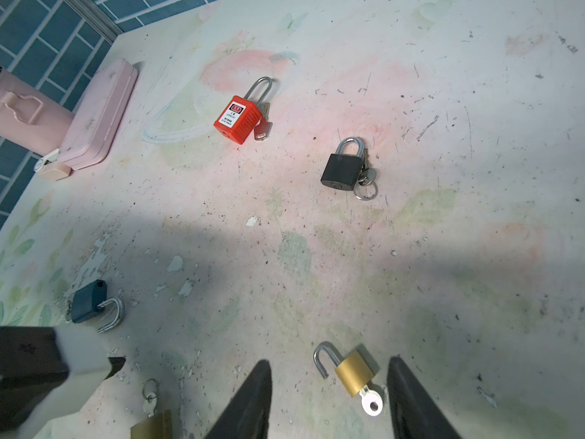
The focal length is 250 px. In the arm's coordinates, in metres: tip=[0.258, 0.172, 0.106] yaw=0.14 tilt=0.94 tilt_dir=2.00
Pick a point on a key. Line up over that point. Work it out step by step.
Key: at (371, 405)
Spot straight below the gripper: (372, 360)
Error right in the picture ≈ -0.004 m
Error up in the picture ≈ -0.026 m
Picture right, in the arm's axes = (cos(yaw), sin(yaw)) = (cos(0.14), sin(0.14)) = (0.990, 0.140)
Picture up, in the arm's axes = (-sin(yaw), cos(yaw)) = (-0.140, 0.990)
Move = error right * picture right + error up * picture up = -0.004 * (0.990, 0.140) + (-0.026) * (-0.140, 0.990) = (0.000, -0.026) m
Target = tip + move = (0.258, 0.172) + (0.000, -0.026) = (0.258, 0.146) m
Distance to move = sqrt(0.000^2 + (-0.026)^2) = 0.026 m
Already lined up (within 0.02 m)? 0.026 >= 0.02, so no
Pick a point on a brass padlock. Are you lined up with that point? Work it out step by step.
Brass padlock: at (354, 375)
Spot straight below the gripper: (372, 360)
Error right in the picture ≈ -0.011 m
Error up in the picture ≈ -0.009 m
Picture right, in the arm's axes = (cos(yaw), sin(yaw)) = (cos(0.14), sin(0.14)) = (0.990, 0.140)
Picture up, in the arm's axes = (-sin(yaw), cos(yaw)) = (-0.140, 0.990)
Move = error right * picture right + error up * picture up = -0.011 * (0.990, 0.140) + (-0.009) * (-0.140, 0.990) = (-0.010, -0.010) m
Target = tip + move = (0.258, 0.172) + (-0.010, -0.010) = (0.248, 0.162) m
Distance to move = sqrt((-0.010)^2 + (-0.010)^2) = 0.014 m
Lined up (within 0.02 m)? 0.014 < 0.02, so yes
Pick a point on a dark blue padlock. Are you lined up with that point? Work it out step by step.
Dark blue padlock: at (89, 301)
Spot straight below the gripper: (372, 360)
Error right in the picture ≈ -0.315 m
Error up in the picture ≈ 0.053 m
Picture right, in the arm's axes = (cos(yaw), sin(yaw)) = (cos(0.14), sin(0.14)) = (0.990, 0.140)
Picture up, in the arm's axes = (-sin(yaw), cos(yaw)) = (-0.140, 0.990)
Move = error right * picture right + error up * picture up = -0.315 * (0.990, 0.140) + 0.053 * (-0.140, 0.990) = (-0.319, 0.008) m
Target = tip + move = (0.258, 0.172) + (-0.319, 0.008) = (-0.061, 0.180) m
Distance to move = sqrt((-0.319)^2 + 0.008^2) = 0.319 m
Lined up (within 0.02 m)? 0.319 >= 0.02, so no
